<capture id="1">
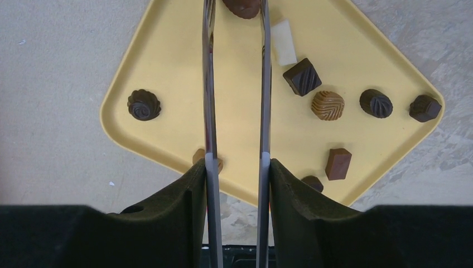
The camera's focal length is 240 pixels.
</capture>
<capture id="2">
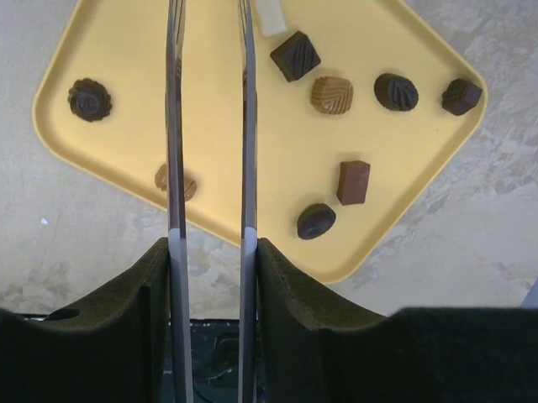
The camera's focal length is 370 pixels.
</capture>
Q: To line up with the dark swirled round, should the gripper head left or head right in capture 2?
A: left
